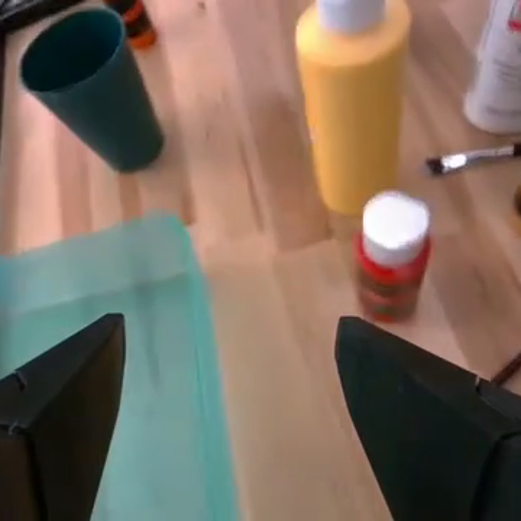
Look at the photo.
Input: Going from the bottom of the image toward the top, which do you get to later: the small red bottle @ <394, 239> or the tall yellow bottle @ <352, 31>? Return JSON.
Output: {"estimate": "the tall yellow bottle"}
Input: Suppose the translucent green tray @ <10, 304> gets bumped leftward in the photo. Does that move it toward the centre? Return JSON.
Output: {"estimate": "no"}
